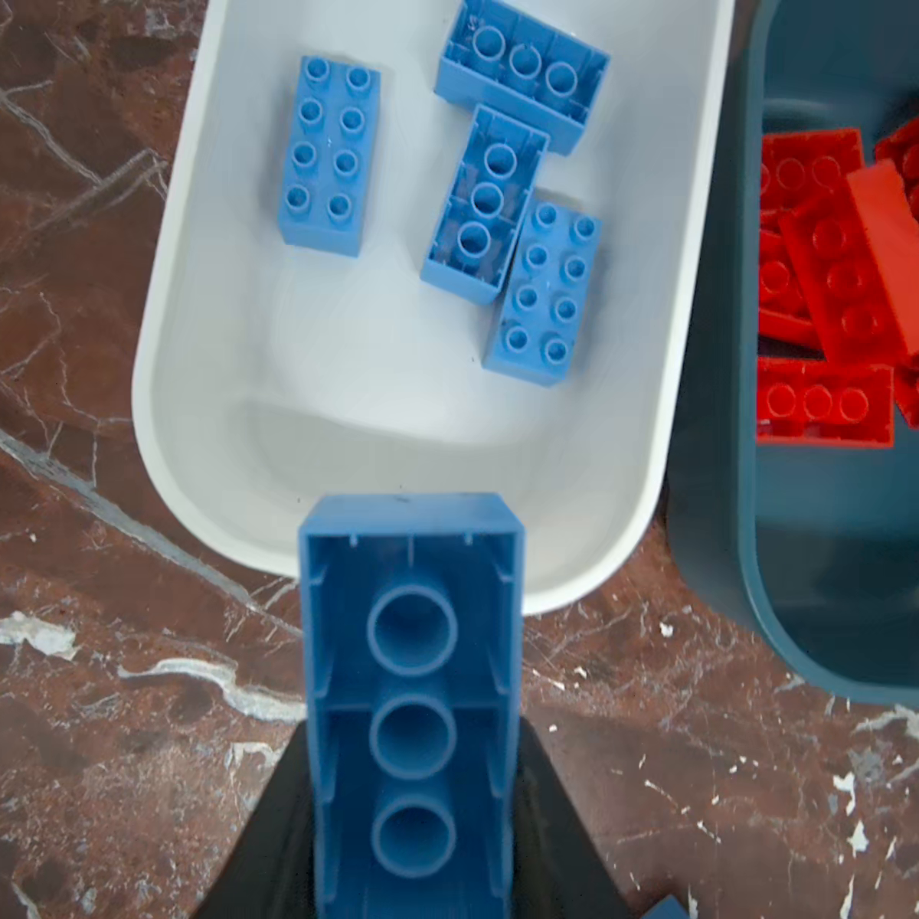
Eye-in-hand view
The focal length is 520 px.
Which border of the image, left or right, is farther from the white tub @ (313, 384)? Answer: right
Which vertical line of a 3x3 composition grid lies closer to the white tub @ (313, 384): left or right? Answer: left
